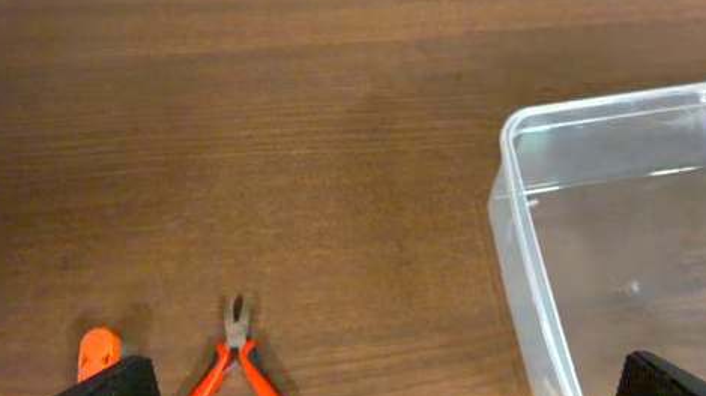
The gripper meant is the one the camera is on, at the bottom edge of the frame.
To center the gripper on the small pliers seen at (238, 348), go left or right? Tell me briefly.
Answer:
Easy: left.
